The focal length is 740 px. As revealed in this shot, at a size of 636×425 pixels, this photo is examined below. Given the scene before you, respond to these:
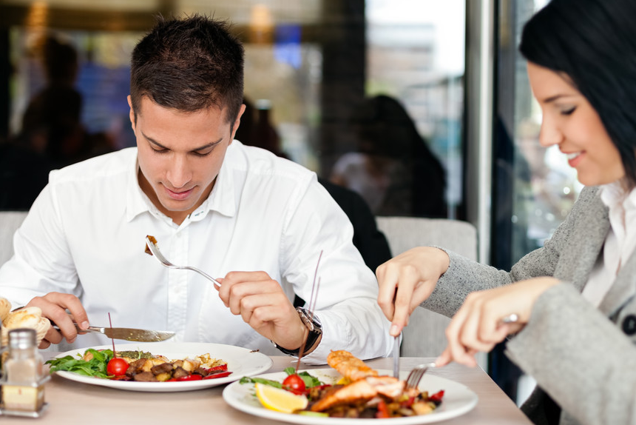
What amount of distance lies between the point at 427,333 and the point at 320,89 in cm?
134

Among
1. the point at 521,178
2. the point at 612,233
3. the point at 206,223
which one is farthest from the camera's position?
the point at 521,178

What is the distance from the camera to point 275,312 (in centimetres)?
136

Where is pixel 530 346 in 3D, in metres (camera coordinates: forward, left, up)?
(0.99, -0.29, -0.18)

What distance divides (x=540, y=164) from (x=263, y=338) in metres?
1.43

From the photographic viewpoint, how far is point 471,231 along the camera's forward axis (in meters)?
2.36

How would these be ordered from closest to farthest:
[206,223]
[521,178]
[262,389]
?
[262,389] < [206,223] < [521,178]

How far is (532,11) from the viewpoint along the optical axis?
107 inches

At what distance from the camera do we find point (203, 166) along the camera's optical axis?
63.6 inches

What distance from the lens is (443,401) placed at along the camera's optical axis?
1108 millimetres

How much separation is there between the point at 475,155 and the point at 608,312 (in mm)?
2091

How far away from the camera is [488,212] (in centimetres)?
309

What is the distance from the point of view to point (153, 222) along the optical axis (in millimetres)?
1861

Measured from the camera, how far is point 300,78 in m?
3.20

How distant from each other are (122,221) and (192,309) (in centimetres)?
28

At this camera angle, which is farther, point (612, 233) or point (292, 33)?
point (292, 33)

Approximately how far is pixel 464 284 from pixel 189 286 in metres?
0.72

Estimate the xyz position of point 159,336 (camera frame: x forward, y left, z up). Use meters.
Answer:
(1.48, 0.32, -0.25)

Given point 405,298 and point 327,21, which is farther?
point 327,21

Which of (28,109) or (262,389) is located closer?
(262,389)

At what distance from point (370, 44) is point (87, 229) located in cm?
172

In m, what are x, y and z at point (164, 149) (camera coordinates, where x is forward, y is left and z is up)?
(1.57, 0.33, 0.13)

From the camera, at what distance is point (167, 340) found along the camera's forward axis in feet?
5.61
